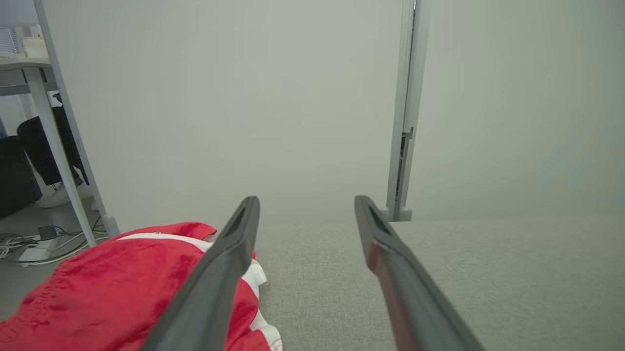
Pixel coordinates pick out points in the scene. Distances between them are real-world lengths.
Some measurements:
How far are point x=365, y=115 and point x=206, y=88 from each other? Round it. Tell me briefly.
approx 46cm
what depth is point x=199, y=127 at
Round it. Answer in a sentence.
I'd say 71cm.
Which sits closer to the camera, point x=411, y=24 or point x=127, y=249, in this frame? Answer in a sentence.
That's point x=127, y=249.
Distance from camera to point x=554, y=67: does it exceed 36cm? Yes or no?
Yes.
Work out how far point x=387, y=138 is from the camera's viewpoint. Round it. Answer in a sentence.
I'd estimate 72cm.
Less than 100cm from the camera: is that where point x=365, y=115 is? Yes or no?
Yes.
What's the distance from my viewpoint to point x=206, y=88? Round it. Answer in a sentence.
It's roughly 67cm from the lens.
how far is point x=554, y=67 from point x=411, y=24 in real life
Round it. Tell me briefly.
Approximately 44cm.
